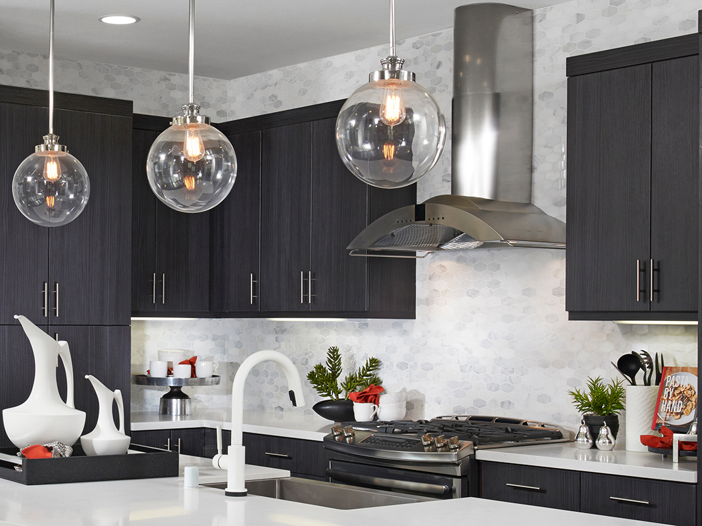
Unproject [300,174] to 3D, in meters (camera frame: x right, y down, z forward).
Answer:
(-0.26, -0.46, 4.97)

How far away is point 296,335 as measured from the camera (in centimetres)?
550

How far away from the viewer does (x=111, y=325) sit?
4.86 metres

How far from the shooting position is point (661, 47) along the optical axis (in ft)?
11.7

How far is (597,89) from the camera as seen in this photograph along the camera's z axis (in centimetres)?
373

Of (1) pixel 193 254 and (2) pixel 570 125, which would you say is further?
(1) pixel 193 254

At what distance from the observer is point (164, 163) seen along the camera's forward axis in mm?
2447

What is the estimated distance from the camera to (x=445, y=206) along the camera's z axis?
13.1 ft

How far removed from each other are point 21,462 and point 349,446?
158 cm

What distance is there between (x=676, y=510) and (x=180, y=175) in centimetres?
197

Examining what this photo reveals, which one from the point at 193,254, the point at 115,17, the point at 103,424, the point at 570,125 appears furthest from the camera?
the point at 193,254

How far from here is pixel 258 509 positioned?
235 centimetres

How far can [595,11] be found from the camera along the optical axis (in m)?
4.15

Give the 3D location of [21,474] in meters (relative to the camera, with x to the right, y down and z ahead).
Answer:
(-0.96, 0.62, 2.80)

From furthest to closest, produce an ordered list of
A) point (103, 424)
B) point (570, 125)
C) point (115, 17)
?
point (115, 17) → point (570, 125) → point (103, 424)

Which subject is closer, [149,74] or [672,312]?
[672,312]

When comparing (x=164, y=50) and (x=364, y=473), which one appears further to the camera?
(x=164, y=50)

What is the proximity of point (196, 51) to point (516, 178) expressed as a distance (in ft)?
6.69

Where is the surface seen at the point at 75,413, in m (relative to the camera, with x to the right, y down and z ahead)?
(-0.87, 0.48, 3.03)

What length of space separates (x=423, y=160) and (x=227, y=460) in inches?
47.9

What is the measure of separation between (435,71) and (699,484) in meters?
2.45

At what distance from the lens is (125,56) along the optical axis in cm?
531

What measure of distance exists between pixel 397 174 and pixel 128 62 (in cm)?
381
